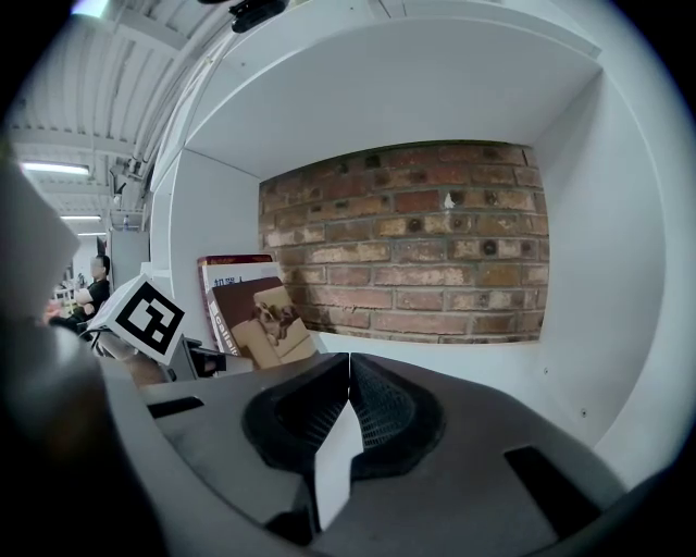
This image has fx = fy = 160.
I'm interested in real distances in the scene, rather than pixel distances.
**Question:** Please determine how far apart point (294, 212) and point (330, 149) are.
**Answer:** 21.8 cm.

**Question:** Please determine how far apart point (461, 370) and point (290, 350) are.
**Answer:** 34.8 cm.

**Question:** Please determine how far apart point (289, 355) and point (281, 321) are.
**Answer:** 6.8 cm.

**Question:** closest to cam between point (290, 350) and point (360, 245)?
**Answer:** Point (290, 350).

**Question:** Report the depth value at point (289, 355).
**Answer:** 28.7 cm.

